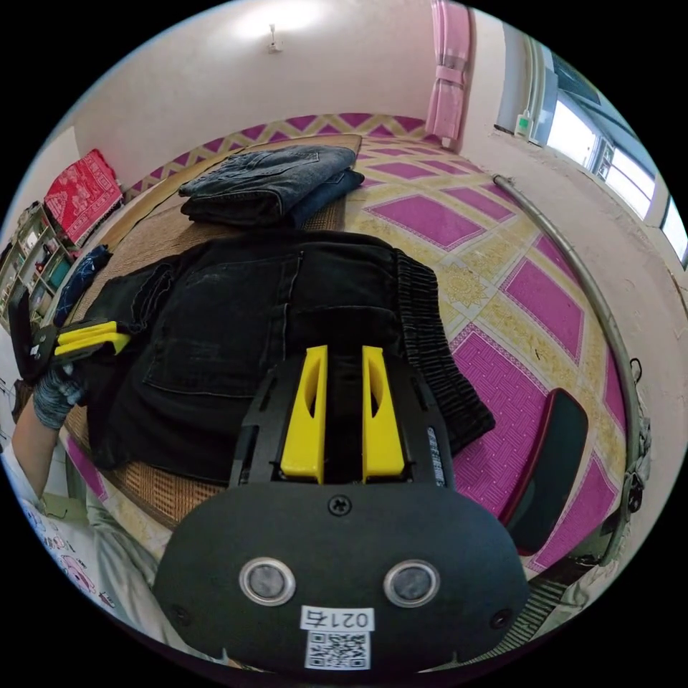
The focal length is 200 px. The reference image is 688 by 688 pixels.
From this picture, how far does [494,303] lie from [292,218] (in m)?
0.317

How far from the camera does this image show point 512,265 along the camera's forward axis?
0.273m

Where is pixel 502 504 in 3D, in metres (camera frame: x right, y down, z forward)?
(0.149, 0.148, 0.126)

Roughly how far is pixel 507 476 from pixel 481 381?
0.340 feet

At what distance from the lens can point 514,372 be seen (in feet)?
0.616

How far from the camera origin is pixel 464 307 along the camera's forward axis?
0.229 metres

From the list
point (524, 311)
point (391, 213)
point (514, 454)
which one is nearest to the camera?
point (514, 454)

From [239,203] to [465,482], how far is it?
0.472m

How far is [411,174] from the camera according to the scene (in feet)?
1.560

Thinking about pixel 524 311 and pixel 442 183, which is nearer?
pixel 524 311

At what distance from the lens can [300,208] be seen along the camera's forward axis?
10.56 inches

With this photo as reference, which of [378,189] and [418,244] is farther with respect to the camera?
[378,189]

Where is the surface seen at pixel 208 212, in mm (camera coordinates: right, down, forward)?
(-284, -282, 300)

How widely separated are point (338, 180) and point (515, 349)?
0.429 meters

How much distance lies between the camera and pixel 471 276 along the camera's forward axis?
10.04 inches

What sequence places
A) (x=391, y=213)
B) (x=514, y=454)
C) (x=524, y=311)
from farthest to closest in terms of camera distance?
(x=391, y=213), (x=524, y=311), (x=514, y=454)

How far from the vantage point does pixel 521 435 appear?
156 millimetres

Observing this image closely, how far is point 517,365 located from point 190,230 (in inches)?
26.43

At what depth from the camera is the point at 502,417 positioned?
0.547 ft

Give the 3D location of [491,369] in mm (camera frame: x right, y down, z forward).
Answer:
(160, 21, 191)

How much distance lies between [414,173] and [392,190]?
0.731ft

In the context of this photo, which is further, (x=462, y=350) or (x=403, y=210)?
(x=403, y=210)

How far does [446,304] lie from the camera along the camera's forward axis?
231mm
